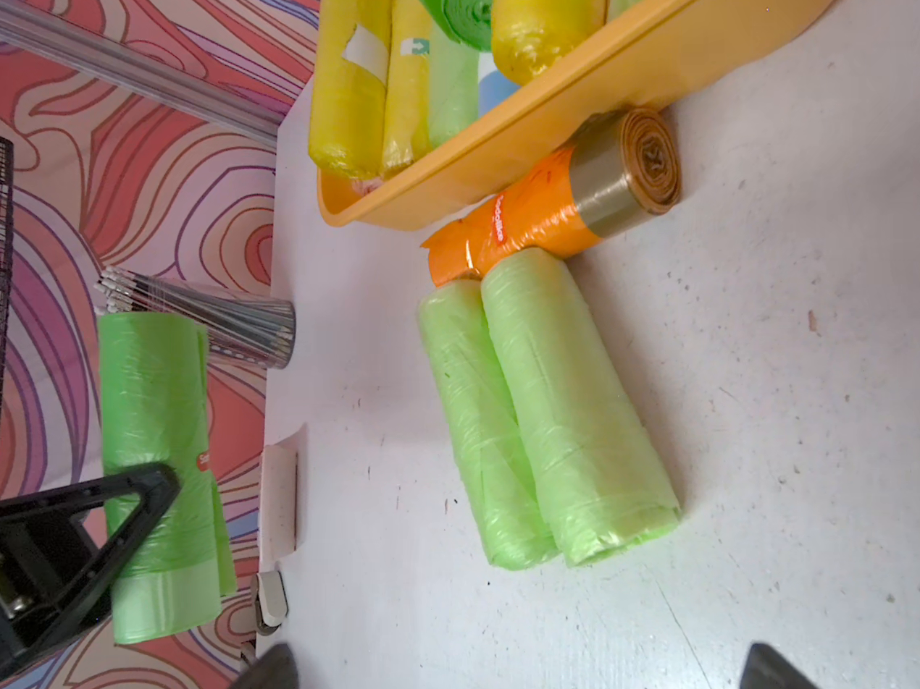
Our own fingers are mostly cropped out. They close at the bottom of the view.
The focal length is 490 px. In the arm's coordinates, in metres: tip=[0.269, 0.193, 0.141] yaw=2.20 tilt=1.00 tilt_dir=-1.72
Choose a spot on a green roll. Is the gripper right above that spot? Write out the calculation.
Green roll: pixel (607, 498)
Going straight down, the gripper lands at: (781, 584)
Gap right in the picture ≈ -0.045 m
Gap up in the picture ≈ 0.029 m
Picture right, in the arm's axes = (cos(yaw), sin(yaw)) = (cos(2.20), sin(2.20)) = (-0.589, 0.808)
Picture up, in the arm's axes = (-sin(yaw), cos(yaw)) = (-0.808, -0.589)
Move = gap right · picture right + gap up · picture up = -0.045 · (-0.589, 0.808) + 0.029 · (-0.808, -0.589) = (0.003, -0.053) m
Target = tip + move = (0.269, 0.193) + (0.003, -0.053) = (0.272, 0.140) m
Length of the move = √(0.003² + (-0.053)²) = 0.053 m
Lined up (within 0.02 m)? 0.053 ≥ 0.02, so no
